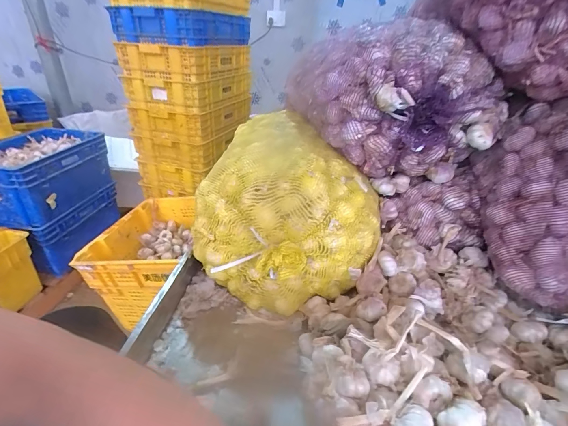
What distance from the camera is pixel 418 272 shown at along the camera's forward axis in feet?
1.857

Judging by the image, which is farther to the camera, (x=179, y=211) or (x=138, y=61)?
(x=138, y=61)

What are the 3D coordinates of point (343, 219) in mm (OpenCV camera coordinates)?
(100, 11, 535)

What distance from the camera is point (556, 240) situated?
44.3 cm

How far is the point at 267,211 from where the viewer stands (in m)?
0.519

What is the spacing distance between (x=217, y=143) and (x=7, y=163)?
1030 millimetres

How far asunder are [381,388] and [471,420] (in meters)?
0.094

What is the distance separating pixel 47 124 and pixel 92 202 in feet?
2.889

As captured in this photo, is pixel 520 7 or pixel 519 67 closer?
pixel 520 7

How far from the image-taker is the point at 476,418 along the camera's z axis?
0.330 metres

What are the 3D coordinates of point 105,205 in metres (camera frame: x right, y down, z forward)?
(-1.128, -0.047, 2.003)

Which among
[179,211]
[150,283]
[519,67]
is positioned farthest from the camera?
[179,211]

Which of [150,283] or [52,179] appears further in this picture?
[52,179]

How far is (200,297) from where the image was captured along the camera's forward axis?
1.964 ft

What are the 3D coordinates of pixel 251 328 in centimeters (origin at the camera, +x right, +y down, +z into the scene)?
(-5.6, 19.8, 54.5)

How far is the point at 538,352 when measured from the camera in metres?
0.470

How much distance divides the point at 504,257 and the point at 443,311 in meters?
0.126

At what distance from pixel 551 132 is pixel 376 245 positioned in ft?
1.041

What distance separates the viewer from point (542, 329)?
47.8 cm

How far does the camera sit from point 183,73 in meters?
1.433

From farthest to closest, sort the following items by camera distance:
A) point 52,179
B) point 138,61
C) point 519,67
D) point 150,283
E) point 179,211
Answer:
point 52,179
point 138,61
point 179,211
point 150,283
point 519,67

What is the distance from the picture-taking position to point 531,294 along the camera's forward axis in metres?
0.478

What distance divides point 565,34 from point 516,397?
0.455 meters
